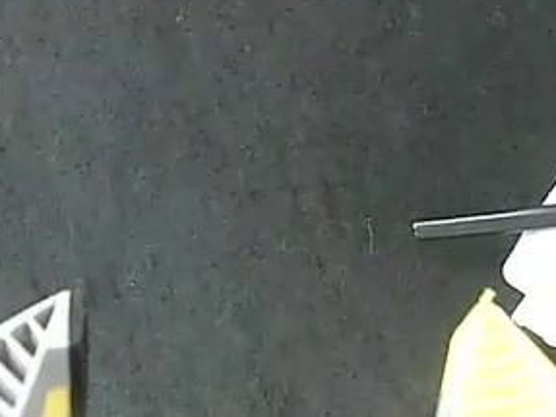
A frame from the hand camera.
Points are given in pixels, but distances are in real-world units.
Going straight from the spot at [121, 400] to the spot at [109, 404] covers 0.4 cm.
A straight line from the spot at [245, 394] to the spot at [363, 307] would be 3.9 cm long.
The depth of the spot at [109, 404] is 24.5 cm.
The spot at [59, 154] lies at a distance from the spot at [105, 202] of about 2.2 cm.
